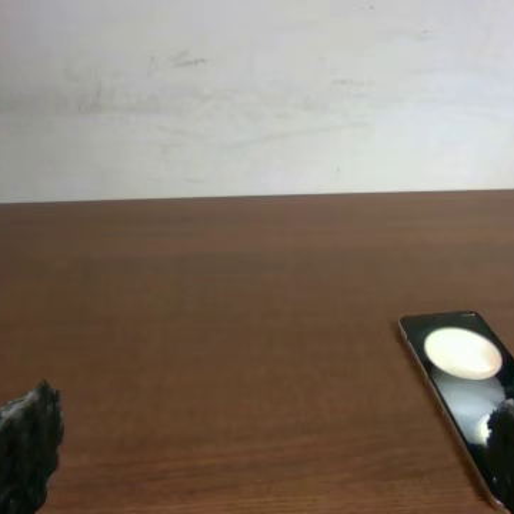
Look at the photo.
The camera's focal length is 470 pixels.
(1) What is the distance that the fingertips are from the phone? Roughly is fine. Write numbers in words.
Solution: Two hundred seventy-two millimetres.
